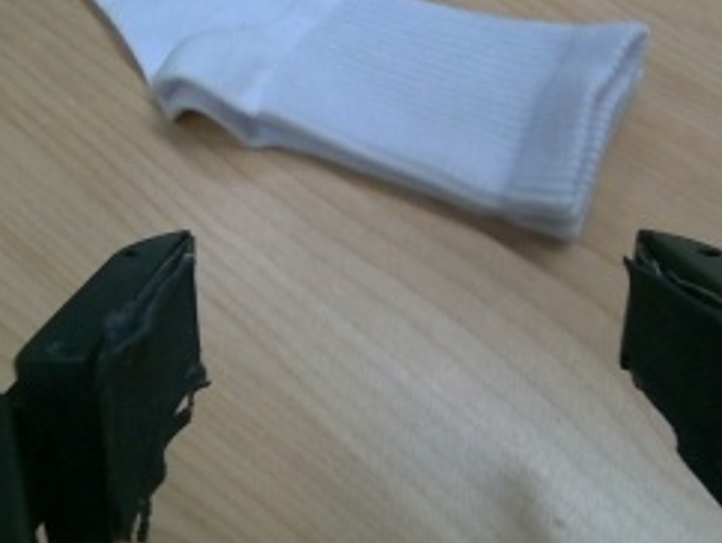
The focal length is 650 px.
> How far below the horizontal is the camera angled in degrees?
Approx. 61 degrees
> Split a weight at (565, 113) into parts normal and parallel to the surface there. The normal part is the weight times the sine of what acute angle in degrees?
Approx. 47 degrees
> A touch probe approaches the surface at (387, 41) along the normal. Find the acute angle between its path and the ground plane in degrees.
Approx. 83 degrees
